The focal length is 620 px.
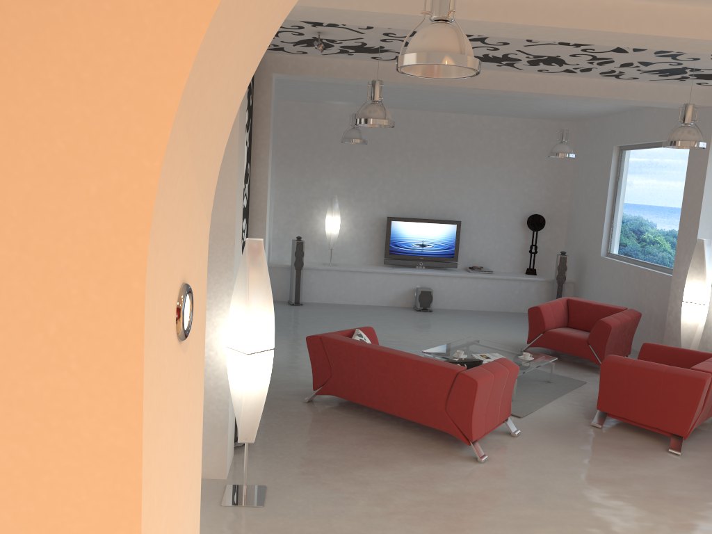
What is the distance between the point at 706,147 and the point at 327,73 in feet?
14.9

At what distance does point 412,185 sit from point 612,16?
284 inches

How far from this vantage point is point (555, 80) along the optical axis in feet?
22.9

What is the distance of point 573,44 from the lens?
17.8ft

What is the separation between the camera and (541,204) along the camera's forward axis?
37.9ft

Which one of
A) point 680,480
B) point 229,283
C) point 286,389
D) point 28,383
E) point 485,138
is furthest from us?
point 485,138

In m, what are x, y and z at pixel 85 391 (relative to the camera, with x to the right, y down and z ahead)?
(-0.38, 0.17, 0.85)

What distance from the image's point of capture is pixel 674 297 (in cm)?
775

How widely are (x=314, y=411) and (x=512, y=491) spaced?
6.72 feet

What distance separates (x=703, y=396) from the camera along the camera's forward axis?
5.36 m

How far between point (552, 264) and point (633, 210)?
2437 mm

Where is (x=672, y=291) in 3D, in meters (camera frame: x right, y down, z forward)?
(4.00, 0.31, 7.81)

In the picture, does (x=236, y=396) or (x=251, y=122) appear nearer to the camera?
(x=236, y=396)

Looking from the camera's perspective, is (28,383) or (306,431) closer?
(28,383)

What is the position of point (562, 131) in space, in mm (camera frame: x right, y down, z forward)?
(2963, -1937, 8833)

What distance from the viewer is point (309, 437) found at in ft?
17.3

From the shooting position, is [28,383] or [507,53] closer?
[28,383]

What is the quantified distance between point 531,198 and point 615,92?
4551 mm

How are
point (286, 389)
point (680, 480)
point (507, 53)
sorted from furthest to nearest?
point (286, 389) > point (507, 53) > point (680, 480)

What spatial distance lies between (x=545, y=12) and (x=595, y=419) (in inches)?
150

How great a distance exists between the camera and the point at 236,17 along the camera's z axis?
914 millimetres

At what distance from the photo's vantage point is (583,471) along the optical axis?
4945 millimetres

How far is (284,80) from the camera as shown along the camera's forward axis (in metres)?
8.57
